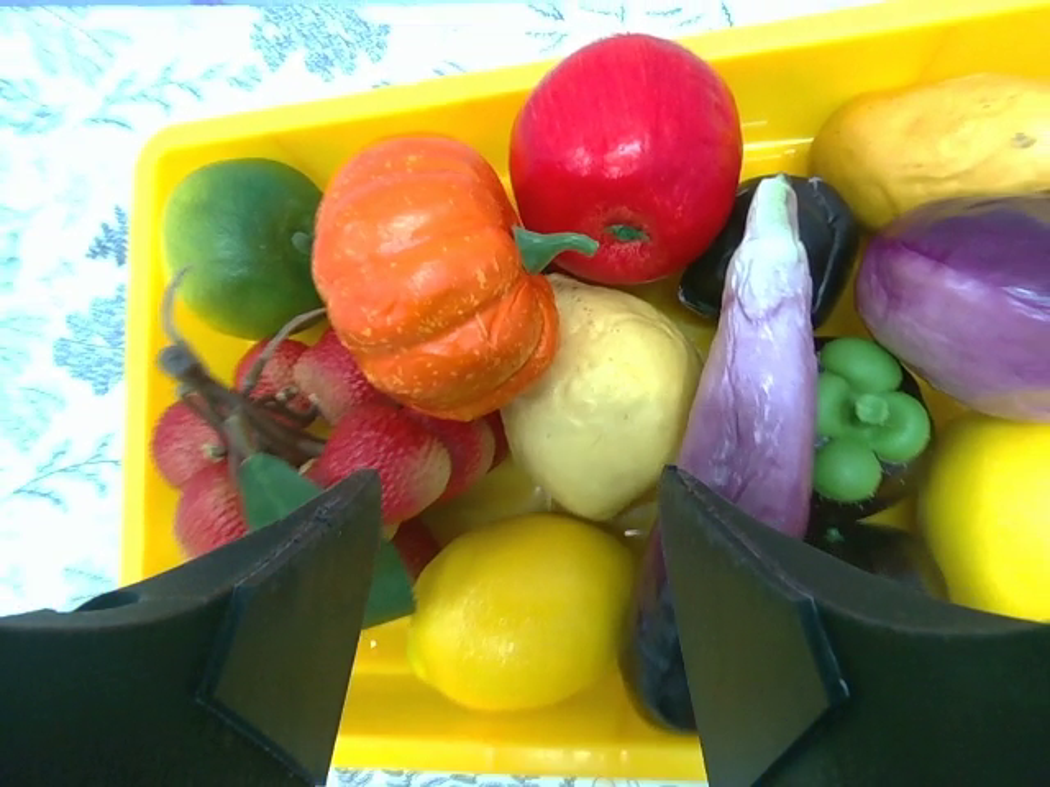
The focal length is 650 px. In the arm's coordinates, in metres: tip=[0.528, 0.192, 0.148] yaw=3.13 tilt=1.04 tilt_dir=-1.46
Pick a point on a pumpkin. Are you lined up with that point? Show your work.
Pumpkin: at (427, 271)
Going straight down, the gripper lands at: (560, 489)
Offset right in the picture ≈ -0.023 m
Offset up in the picture ≈ 0.053 m
Picture right, in the arm's axes = (cos(yaw), sin(yaw)) = (cos(3.13), sin(3.13)) = (-1.000, 0.012)
Picture up, in the arm's axes = (-sin(yaw), cos(yaw)) = (-0.012, -1.000)
Move = offset right × picture right + offset up × picture up = -0.023 × (-1.000, 0.012) + 0.053 × (-0.012, -1.000) = (0.022, -0.053) m
New position = tip + move = (0.528, 0.192) + (0.022, -0.053) = (0.550, 0.139) m
Length of the move = √(0.022² + (-0.053)²) = 0.057 m
Lined up (within 0.02 m)? 0.057 ≥ 0.02, so no
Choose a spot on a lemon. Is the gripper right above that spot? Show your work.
Lemon: at (517, 607)
Going straight down, the gripper lands at: (560, 489)
Offset right in the picture ≈ -0.015 m
Offset up in the picture ≈ -0.037 m
Picture right, in the arm's axes = (cos(yaw), sin(yaw)) = (cos(3.13), sin(3.13)) = (-1.000, 0.012)
Picture up, in the arm's axes = (-sin(yaw), cos(yaw)) = (-0.012, -1.000)
Move = offset right × picture right + offset up × picture up = -0.015 × (-1.000, 0.012) + (-0.037) × (-0.012, -1.000) = (0.015, 0.037) m
New position = tip + move = (0.528, 0.192) + (0.015, 0.037) = (0.543, 0.229) m
Length of the move = √(0.015² + 0.037²) = 0.040 m
Lined up (within 0.02 m)? 0.040 ≥ 0.02, so no
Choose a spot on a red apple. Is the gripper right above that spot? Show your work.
Red apple: at (632, 131)
Going straight down, the gripper lands at: (560, 489)
Offset right in the picture ≈ 0.028 m
Offset up in the picture ≈ 0.098 m
Picture right, in the arm's axes = (cos(yaw), sin(yaw)) = (cos(3.13), sin(3.13)) = (-1.000, 0.012)
Picture up, in the arm's axes = (-sin(yaw), cos(yaw)) = (-0.012, -1.000)
Move = offset right × picture right + offset up × picture up = 0.028 × (-1.000, 0.012) + 0.098 × (-0.012, -1.000) = (-0.029, -0.098) m
New position = tip + move = (0.528, 0.192) + (-0.029, -0.098) = (0.499, 0.094) m
Length of the move = √((-0.029)² + (-0.098)²) = 0.102 m
Lined up (within 0.02 m)? 0.102 ≥ 0.02, so no
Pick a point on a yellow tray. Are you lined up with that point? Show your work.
Yellow tray: at (148, 328)
Going straight down, the gripper lands at: (560, 489)
Offset right in the picture ≈ -0.163 m
Offset up in the picture ≈ 0.063 m
Picture right, in the arm's axes = (cos(yaw), sin(yaw)) = (cos(3.13), sin(3.13)) = (-1.000, 0.012)
Picture up, in the arm's axes = (-sin(yaw), cos(yaw)) = (-0.012, -1.000)
Move = offset right × picture right + offset up × picture up = -0.163 × (-1.000, 0.012) + 0.063 × (-0.012, -1.000) = (0.162, -0.065) m
New position = tip + move = (0.528, 0.192) + (0.162, -0.065) = (0.690, 0.127) m
Length of the move = √(0.162² + (-0.065)²) = 0.175 m
Lined up (within 0.02 m)? 0.175 ≥ 0.02, so no
